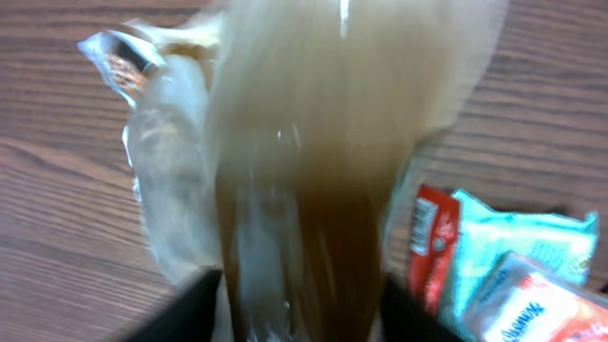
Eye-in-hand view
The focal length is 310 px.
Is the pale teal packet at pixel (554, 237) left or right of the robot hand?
Right.
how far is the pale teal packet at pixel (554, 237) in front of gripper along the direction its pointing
6.3 cm.
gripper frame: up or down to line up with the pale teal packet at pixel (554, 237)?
Down.
